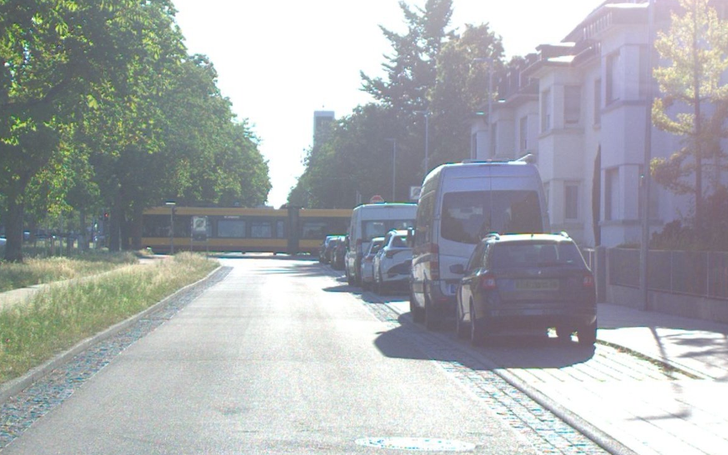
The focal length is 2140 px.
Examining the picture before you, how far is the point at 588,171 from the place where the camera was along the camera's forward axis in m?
69.7

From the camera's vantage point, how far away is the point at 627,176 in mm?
58277

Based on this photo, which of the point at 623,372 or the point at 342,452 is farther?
the point at 623,372

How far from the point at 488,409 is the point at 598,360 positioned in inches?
303

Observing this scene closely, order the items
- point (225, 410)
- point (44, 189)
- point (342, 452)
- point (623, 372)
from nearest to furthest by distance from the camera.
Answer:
point (342, 452)
point (225, 410)
point (623, 372)
point (44, 189)

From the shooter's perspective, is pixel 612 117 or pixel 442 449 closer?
pixel 442 449

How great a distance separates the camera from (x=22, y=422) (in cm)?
1718

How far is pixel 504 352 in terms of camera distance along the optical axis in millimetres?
28383

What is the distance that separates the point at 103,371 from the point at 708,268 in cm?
1576

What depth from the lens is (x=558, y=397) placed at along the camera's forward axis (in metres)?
20.5

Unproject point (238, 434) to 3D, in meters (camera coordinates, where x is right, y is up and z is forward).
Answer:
(-0.94, -1.54, 15.96)

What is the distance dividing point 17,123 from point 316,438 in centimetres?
3220

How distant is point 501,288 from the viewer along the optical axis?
27.9 metres

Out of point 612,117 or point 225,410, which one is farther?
point 612,117

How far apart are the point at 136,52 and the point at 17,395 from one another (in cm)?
2884

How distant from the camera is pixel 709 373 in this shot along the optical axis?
2353cm

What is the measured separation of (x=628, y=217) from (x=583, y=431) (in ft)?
136

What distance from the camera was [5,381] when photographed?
1991 centimetres

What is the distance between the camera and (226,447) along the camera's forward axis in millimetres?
14929

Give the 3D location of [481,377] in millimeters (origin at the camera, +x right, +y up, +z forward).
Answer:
(1294, -1650, 23662)

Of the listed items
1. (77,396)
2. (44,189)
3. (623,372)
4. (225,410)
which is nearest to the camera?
(225,410)

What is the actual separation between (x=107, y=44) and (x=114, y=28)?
0.37m

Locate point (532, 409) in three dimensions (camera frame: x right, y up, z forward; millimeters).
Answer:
(1511, -1629, 19284)
